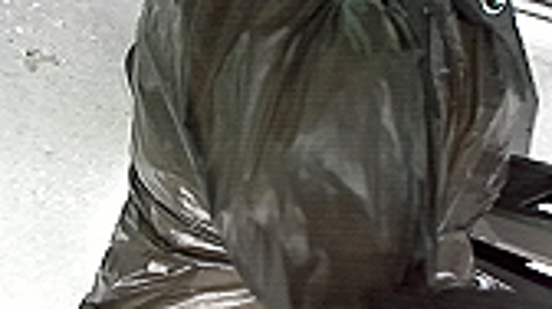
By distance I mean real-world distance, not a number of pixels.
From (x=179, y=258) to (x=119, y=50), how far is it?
23.64 inches

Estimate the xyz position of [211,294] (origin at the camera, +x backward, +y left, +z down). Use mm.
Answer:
(-138, 30, 65)

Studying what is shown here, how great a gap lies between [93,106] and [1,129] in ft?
0.52

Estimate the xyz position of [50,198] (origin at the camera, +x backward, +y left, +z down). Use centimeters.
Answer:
(-58.5, 44.2, 8.7)

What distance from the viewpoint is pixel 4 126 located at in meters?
0.55

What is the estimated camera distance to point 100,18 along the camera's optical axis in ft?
1.97

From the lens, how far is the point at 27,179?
571 mm

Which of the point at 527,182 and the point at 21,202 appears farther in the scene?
the point at 21,202

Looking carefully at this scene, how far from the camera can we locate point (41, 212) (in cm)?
58.3

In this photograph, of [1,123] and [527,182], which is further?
[1,123]

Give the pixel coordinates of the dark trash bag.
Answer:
[330, 166]

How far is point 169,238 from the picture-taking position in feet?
0.47

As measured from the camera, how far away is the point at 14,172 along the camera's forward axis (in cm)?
56.3

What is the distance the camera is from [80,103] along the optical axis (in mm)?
590

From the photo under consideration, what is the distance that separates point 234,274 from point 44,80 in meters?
0.64

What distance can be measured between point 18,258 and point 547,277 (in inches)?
31.50

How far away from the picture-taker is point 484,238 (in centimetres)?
23.4

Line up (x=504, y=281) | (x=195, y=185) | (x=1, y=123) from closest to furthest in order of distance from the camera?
(x=195, y=185)
(x=504, y=281)
(x=1, y=123)
